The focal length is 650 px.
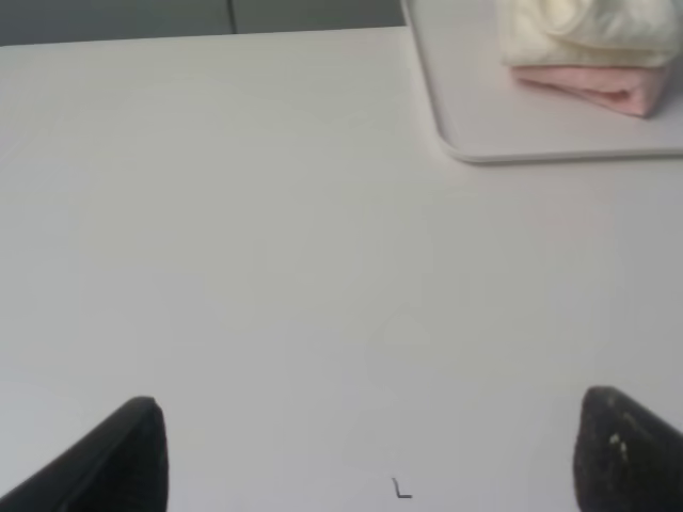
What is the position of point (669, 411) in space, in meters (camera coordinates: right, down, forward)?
(0.205, 0.099, 0.410)

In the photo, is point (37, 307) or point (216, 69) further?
point (216, 69)

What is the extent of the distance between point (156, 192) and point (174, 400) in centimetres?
18.5

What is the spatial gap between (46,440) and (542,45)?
492mm

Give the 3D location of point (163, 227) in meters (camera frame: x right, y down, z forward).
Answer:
(-0.135, -0.019, 0.495)

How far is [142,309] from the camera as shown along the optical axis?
0.447 metres

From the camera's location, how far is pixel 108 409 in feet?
1.312

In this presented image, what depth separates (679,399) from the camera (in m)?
0.415

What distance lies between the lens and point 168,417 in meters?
0.397

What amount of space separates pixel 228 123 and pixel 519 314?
29.8 cm

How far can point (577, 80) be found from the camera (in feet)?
1.917

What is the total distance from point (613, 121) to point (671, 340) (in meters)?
0.230

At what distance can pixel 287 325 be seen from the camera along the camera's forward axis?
0.441m

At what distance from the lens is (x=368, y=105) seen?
596 millimetres

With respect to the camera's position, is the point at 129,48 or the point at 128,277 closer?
the point at 128,277

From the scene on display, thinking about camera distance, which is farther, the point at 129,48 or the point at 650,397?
the point at 129,48

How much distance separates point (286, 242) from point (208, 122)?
15.7 cm

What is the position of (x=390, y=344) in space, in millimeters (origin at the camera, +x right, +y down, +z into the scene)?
(33, 61, 434)

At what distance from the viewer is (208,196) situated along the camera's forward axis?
51.6 centimetres

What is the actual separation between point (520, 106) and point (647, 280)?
20.5 cm

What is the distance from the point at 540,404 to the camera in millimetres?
410
